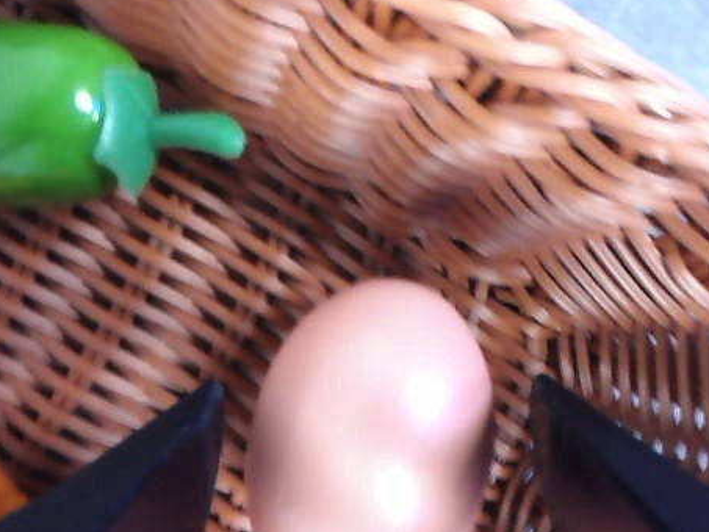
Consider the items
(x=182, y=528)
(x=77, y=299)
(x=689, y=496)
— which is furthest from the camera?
(x=77, y=299)

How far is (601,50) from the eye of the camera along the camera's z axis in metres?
0.099

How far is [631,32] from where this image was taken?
160 mm

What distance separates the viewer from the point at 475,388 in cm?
12.6

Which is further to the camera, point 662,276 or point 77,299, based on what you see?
point 77,299

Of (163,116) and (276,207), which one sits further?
(276,207)

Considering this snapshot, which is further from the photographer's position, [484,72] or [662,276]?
[662,276]

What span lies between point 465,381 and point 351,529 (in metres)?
0.031

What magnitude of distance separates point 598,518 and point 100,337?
10.4cm

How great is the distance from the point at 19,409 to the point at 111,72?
0.078 meters

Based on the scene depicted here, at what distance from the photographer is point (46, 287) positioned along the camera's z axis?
152 mm

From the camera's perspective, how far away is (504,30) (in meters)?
0.097

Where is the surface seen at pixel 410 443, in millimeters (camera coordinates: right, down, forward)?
(10, 30, 121)

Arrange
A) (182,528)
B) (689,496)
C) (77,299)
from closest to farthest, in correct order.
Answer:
(689,496) < (182,528) < (77,299)

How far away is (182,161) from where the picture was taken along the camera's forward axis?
0.483ft

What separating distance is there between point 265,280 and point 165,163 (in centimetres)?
3.2

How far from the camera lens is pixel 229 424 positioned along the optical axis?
0.158 m

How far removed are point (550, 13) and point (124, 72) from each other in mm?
69

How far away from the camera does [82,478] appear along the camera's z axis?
9.3 centimetres

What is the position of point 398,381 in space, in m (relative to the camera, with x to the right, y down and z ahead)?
(0.007, 0.019, 0.122)

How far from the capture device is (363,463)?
120mm

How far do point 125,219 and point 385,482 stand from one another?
0.248ft

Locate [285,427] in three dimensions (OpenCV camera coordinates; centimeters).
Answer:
(-1.2, 2.8, 12.4)
